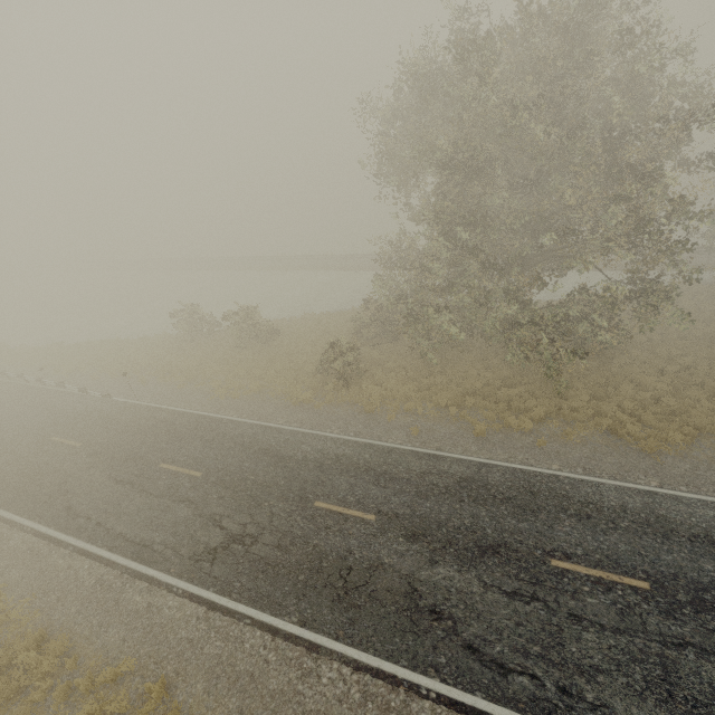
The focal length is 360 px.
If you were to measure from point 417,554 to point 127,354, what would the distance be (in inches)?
1005

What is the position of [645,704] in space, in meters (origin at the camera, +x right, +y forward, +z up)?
(5.89, 7.32, -7.10)

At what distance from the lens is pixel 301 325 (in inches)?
1072

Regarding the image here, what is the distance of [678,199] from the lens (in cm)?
1120

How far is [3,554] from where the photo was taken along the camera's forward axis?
12453 mm

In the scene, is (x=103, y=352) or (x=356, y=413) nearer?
(x=356, y=413)

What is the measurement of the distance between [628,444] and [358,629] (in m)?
12.0

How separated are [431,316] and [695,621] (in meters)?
12.5

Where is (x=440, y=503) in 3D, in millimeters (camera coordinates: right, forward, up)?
(2801, 12031, -4906)

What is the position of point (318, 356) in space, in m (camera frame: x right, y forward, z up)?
(-2.42, 22.45, 0.04)

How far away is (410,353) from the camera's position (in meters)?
22.2

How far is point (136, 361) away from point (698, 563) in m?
29.9

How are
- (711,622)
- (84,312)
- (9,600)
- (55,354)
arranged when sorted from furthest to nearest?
(84,312) → (55,354) → (9,600) → (711,622)

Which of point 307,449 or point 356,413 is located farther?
point 356,413

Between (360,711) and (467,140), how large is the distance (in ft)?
57.0

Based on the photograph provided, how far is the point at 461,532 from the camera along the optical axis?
1101 cm

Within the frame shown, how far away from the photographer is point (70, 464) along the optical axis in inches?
627

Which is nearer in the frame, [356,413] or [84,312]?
[356,413]

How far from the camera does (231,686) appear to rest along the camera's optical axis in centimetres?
850

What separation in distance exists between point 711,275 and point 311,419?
113 feet

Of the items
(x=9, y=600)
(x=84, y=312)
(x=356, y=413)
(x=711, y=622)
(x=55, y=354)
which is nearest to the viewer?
(x=711, y=622)

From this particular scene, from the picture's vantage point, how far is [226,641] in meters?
9.34
